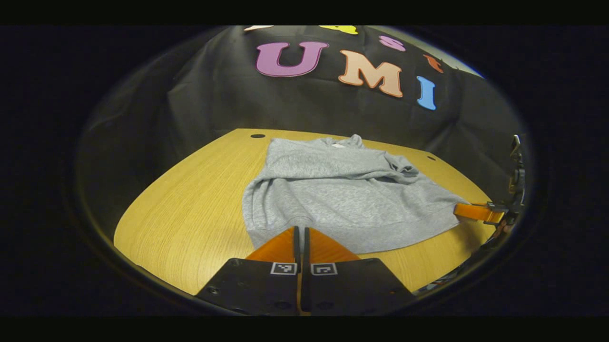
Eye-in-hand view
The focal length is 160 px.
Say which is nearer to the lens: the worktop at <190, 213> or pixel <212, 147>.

Closer: the worktop at <190, 213>

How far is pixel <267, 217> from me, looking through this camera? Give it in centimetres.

19.3 cm or so.

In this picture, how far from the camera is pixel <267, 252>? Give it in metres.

That's 0.096 m.

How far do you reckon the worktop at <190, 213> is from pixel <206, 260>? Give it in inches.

Looks like 3.5 in.

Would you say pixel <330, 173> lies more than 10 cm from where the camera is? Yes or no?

Yes

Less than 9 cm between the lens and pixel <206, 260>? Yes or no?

No

